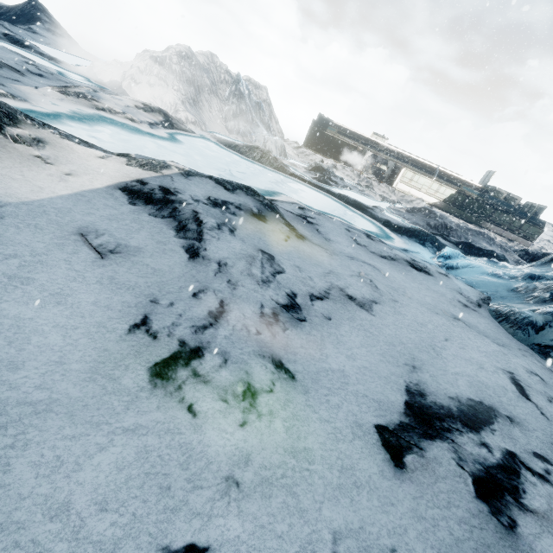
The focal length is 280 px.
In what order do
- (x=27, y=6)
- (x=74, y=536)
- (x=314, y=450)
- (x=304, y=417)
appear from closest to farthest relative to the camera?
(x=74, y=536)
(x=314, y=450)
(x=304, y=417)
(x=27, y=6)

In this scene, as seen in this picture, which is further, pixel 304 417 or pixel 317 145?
pixel 317 145

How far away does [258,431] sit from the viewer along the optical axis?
277 cm

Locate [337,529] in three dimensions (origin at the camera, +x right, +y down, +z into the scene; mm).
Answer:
(506, 2098, 2295)

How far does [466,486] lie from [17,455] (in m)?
4.18

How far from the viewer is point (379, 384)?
4.21 meters

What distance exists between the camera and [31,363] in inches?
103

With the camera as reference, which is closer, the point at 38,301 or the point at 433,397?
the point at 38,301

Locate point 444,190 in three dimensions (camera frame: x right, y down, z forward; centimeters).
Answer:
(2182, -1116, 3591)

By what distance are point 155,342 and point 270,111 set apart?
126 feet

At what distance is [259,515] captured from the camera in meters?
2.18

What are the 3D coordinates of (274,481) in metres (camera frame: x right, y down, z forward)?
(-0.02, 1.81, 2.44)

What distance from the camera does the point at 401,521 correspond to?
2520 millimetres

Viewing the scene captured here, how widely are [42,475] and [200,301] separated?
2406 mm

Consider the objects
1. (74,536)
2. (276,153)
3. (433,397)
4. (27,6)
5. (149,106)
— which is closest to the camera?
(74,536)

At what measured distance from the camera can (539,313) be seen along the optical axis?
8.52 meters

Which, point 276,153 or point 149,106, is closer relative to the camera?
point 149,106

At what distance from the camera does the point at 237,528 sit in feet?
6.77

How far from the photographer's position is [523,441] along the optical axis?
13.1ft

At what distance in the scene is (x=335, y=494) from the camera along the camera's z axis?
100 inches

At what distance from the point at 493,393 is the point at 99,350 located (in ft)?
20.8

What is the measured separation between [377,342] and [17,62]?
876 inches

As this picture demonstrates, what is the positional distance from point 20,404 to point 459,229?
27550 millimetres
